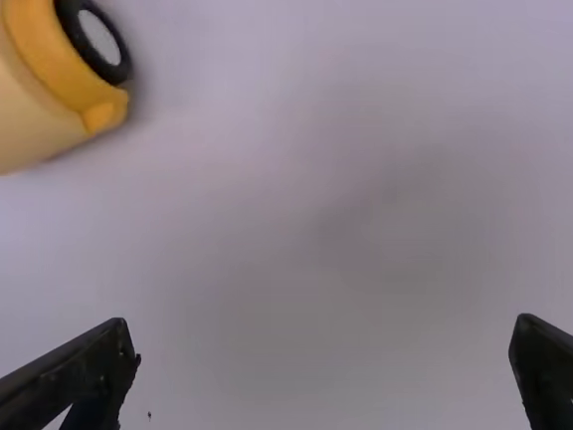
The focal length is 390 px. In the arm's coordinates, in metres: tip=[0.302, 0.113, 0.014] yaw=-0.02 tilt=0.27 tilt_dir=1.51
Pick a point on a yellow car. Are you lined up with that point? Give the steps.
Yellow car: pixel (65, 57)
Going straight down, the gripper lands at: (321, 266)
Offset right in the image: about -0.063 m
Offset up in the image: about 0.069 m
Image right, in the arm's axes = (cos(yaw), sin(yaw)) = (cos(-0.02), sin(-0.02)) = (1.000, -0.020)
Image up, in the arm's axes = (-sin(yaw), cos(yaw)) = (0.020, 1.000)
Move = offset right * image right + offset up * image up = -0.063 * (1.000, -0.020) + 0.069 * (0.020, 1.000) = (-0.062, 0.070) m
New position = tip + move = (0.302, 0.113) + (-0.062, 0.070) = (0.240, 0.183) m
Length of the move = sqrt((-0.062)^2 + 0.070^2) = 0.094 m
Lined up (within 0.02 m)? 0.094 >= 0.02, so no
